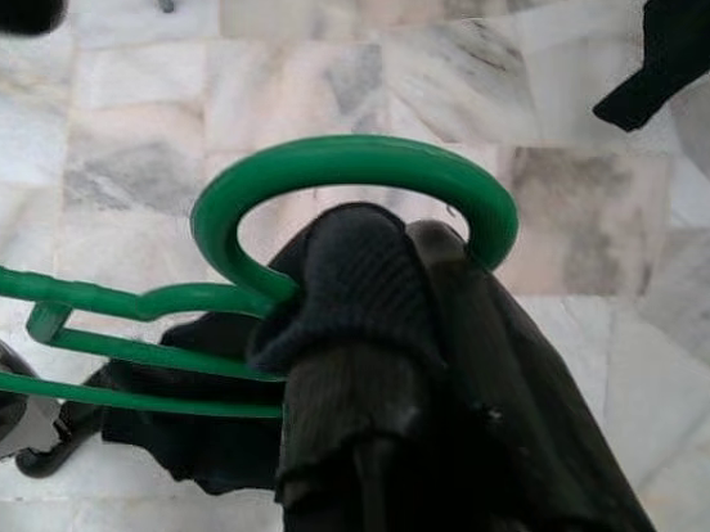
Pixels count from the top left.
Pixel (574,136) sits 102.5 centimeters from the camera.
Looking at pixel (502,206) and pixel (611,117), the camera sits closer to pixel (502,206).
The direct distance between pixel (575,270) and pixel (246,85) works out to 69.8 centimeters.
Along the camera's viewing axis, pixel (246,85) is 97.3 centimeters out.
In the real scene, pixel (611,117) and pixel (677,490) are separated by 64.3 centimeters, point to point.
Along the camera's viewing axis, pixel (677,490) is 85.8 centimeters out.
Between pixel (574,136) and pixel (502,206), the distance is 106.1 centimeters.
